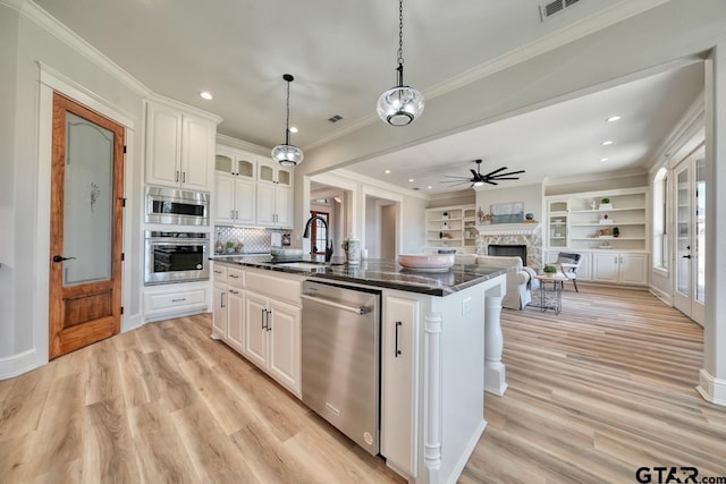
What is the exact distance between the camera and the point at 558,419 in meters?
1.66

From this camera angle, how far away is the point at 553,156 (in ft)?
17.8

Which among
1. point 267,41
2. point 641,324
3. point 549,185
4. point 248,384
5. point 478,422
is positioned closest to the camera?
point 478,422

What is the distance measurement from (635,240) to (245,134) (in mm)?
9250

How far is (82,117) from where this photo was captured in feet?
8.63

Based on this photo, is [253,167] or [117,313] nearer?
[117,313]

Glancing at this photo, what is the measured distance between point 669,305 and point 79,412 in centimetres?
765

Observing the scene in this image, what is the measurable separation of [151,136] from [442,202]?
8.37 m

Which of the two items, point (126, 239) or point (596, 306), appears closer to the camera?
point (126, 239)

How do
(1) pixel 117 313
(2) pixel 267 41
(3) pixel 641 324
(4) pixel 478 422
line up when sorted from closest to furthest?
1. (4) pixel 478 422
2. (2) pixel 267 41
3. (1) pixel 117 313
4. (3) pixel 641 324

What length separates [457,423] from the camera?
1270 mm

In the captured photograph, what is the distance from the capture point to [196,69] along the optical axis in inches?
113

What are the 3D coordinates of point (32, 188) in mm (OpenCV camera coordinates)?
(-2801, -452, 2229)

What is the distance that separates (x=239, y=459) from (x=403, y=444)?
0.83 metres

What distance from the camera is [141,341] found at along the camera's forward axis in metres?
2.81

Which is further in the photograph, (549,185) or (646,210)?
(549,185)

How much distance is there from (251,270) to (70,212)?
6.60 ft

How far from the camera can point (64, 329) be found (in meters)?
2.48

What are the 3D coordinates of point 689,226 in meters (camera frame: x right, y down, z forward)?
(4.61, -0.22, 3.72)

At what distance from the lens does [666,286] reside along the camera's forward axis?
4.86 meters

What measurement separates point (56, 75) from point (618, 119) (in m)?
6.62

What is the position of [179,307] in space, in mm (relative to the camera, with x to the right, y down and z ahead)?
(-2515, 903, 3611)

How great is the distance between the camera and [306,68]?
281 cm
